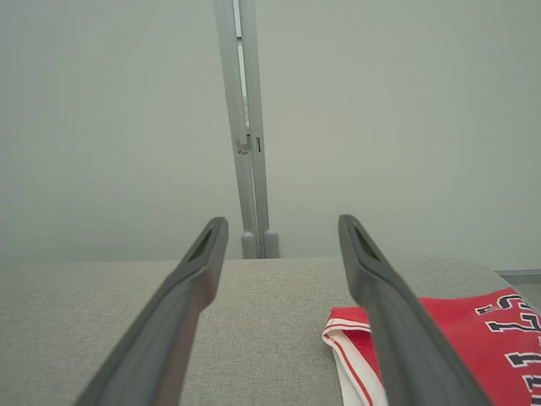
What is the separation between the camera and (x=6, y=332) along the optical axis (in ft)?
1.104

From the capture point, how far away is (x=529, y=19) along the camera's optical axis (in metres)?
0.455

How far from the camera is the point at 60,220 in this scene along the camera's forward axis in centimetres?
63.1

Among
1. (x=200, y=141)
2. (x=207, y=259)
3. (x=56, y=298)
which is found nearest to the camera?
(x=207, y=259)

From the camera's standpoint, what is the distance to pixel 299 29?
0.455 metres

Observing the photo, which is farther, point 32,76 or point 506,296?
point 32,76

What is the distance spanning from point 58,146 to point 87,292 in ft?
1.090

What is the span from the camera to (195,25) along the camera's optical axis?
44.7 cm

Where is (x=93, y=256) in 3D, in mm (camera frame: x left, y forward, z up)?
(436, 674, -133)

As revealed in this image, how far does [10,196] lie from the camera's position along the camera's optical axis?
1.996 feet

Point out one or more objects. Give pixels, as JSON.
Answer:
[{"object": "jersey", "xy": [476, 338]}]

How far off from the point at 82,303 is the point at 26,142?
39.7 centimetres

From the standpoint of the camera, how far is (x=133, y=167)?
0.570 meters

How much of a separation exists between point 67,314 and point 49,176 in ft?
1.201

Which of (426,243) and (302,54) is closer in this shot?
(302,54)

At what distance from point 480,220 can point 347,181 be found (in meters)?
0.349

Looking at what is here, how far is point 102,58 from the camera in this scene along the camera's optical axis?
47.7 centimetres

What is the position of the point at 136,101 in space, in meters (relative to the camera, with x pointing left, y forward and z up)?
(0.250, 0.511, 0.189)
